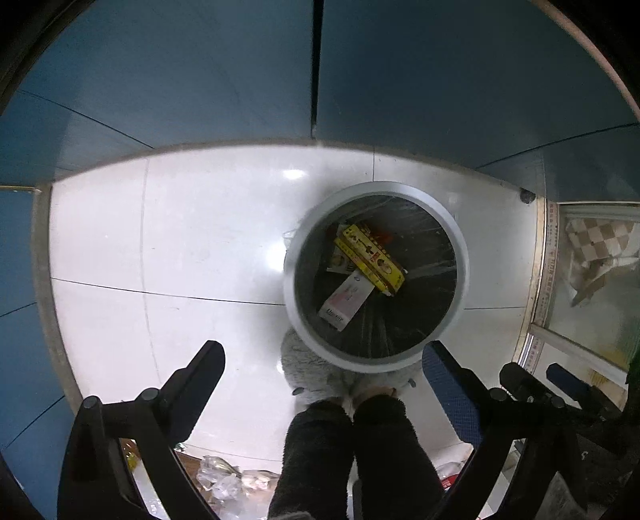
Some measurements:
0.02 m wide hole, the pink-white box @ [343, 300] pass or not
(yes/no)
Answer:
No
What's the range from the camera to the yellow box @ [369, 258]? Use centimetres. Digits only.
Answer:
42.1
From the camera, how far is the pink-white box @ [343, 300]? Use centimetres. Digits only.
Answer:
37.3
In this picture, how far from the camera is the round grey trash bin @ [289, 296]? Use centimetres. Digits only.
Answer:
30.1
